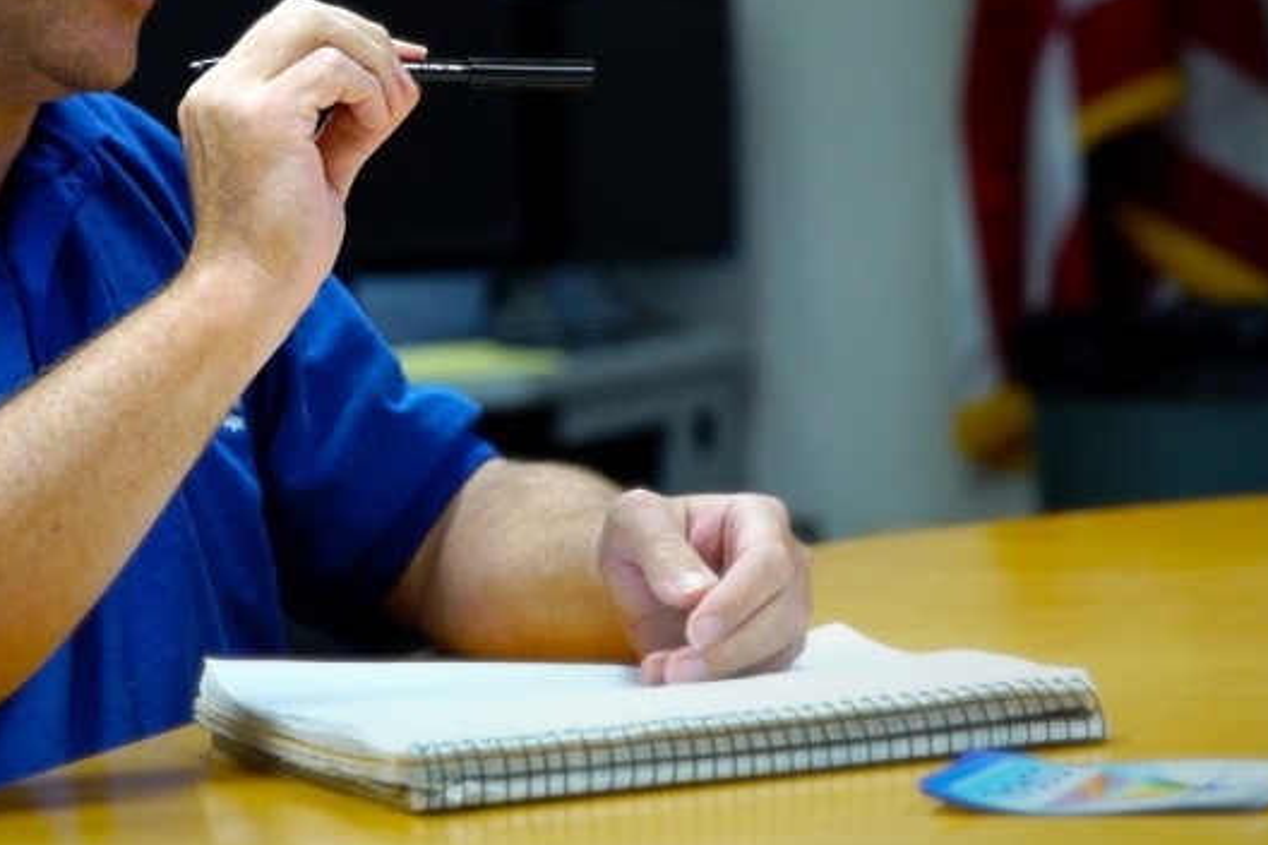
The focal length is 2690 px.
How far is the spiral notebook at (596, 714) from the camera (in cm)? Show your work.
Opposite edges: (212, 742), (1094, 685)
True size: about 36.7 cm
Size in pixels = sqrt((1094 - 212)^2 + (742 - 685)^2) = 884 px
Distance = focal length * true size / size in pixels = 2690 * 36.7 / 884 = 111.7 cm
